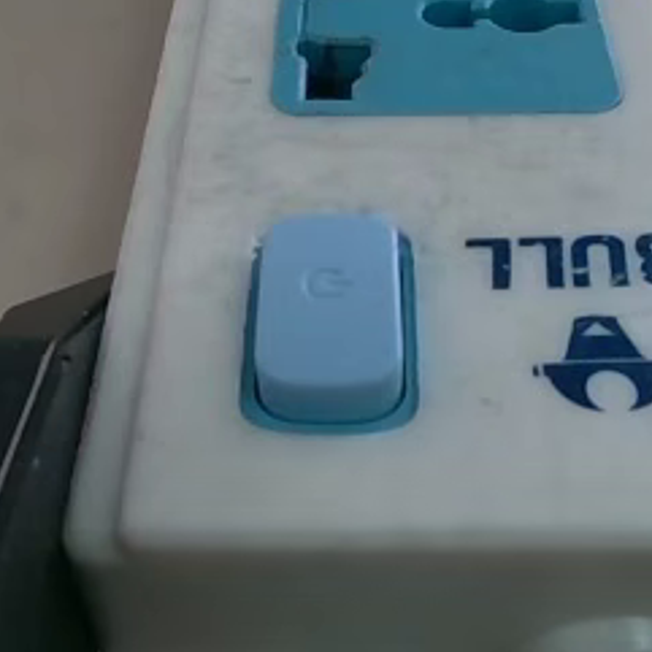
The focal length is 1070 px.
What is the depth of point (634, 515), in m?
0.071
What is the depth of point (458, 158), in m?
0.095
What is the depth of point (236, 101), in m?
0.102
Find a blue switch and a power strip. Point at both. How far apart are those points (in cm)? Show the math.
Blue switch: at (328, 280), depth ~ 8.1 cm
Power strip: at (474, 434), depth ~ 7.5 cm
Difference across the image ~ 1.5 cm
Depth difference = 8.1 - 7.5 = 0.6 cm
Total distance = sqrt(difference across the image**2 + depth difference**2) = sqrt(1.5**2 + 0.6**2) = 1.6 cm
